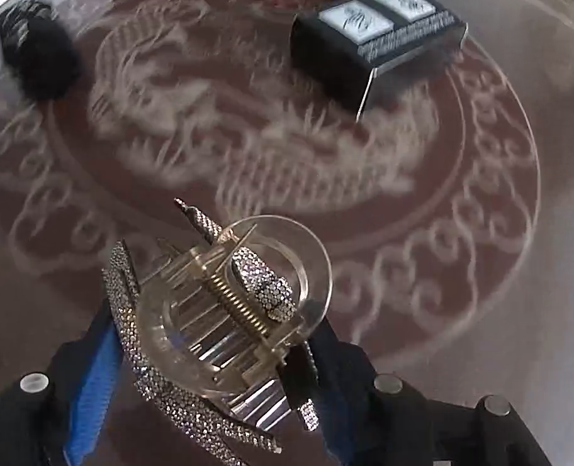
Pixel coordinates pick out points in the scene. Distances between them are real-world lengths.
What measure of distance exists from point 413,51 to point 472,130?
0.195 feet

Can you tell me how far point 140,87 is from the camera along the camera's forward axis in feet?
0.632

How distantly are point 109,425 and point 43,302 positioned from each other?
2.34 inches

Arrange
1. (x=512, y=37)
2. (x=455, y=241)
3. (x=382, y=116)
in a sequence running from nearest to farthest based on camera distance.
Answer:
(x=455, y=241)
(x=382, y=116)
(x=512, y=37)

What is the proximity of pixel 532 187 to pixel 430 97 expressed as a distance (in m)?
0.081

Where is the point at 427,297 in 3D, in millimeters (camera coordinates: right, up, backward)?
(61, -27, -157)

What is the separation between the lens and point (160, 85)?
0.194 meters

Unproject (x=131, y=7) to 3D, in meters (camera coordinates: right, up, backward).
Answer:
(-0.107, 0.164, -0.229)

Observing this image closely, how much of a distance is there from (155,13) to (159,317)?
0.223 meters

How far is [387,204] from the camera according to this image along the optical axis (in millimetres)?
174

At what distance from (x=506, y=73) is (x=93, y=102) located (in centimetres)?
27.9

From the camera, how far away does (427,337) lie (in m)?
0.149

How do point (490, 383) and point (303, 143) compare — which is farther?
point (303, 143)

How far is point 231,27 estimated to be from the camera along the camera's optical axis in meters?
0.222

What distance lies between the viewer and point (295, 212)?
0.168 metres

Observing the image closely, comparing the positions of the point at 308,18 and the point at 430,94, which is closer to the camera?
the point at 308,18

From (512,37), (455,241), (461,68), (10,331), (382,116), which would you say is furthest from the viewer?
(512,37)

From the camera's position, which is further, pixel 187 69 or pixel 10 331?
pixel 187 69

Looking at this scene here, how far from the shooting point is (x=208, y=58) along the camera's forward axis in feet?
0.678

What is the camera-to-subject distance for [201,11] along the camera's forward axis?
9.03 inches

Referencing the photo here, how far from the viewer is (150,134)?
0.179 meters

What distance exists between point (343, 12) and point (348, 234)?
0.396 ft

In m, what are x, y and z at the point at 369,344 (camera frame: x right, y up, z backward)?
(0.034, -0.043, -0.146)
